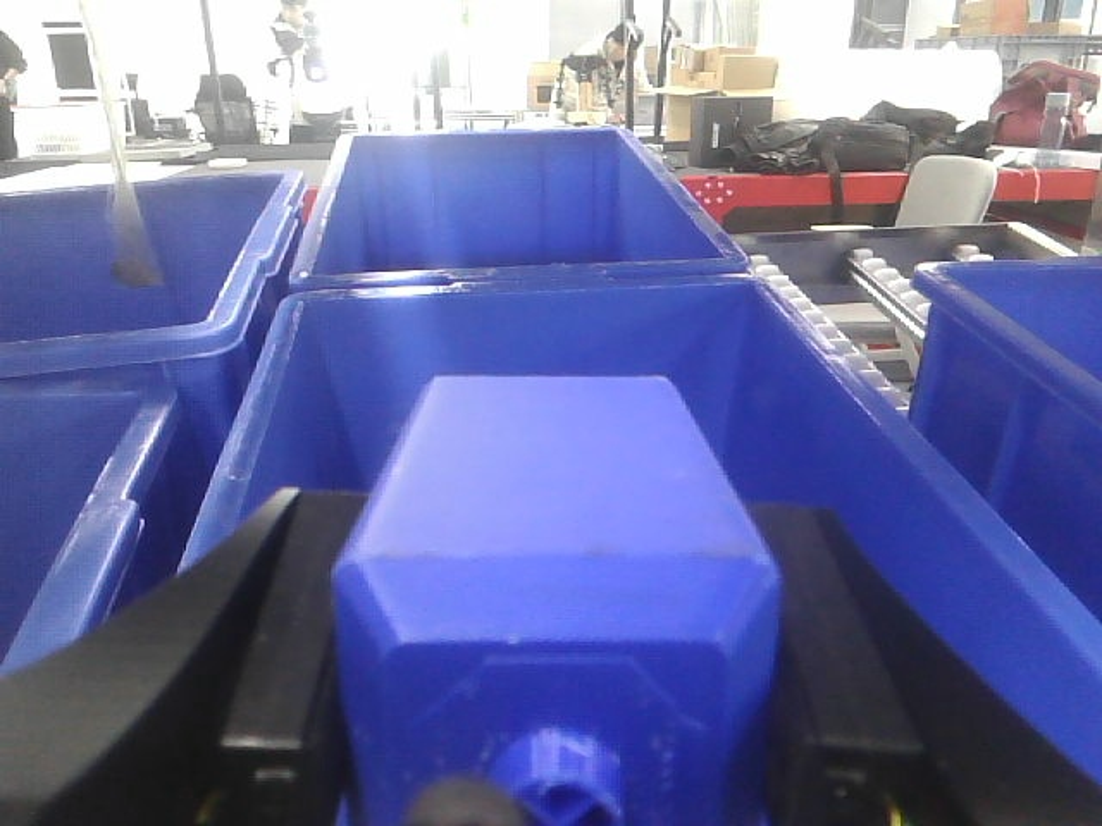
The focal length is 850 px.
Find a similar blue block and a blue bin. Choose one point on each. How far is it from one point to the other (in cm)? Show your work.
Similar blue block: pixel (557, 584), depth ≈ 7.6 cm
Blue bin: pixel (450, 207), depth ≈ 102.7 cm
Offset in the image plane ≈ 24.6 cm
Depth offset = 102.7 − 7.6 = 95.1 cm
Straight-line distance = √(offset in the image plane² + depth offset²) = √(24.6² + 95.1²) = 98.2 cm
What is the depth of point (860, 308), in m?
1.137
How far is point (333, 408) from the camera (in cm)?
61.9
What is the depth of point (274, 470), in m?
0.447
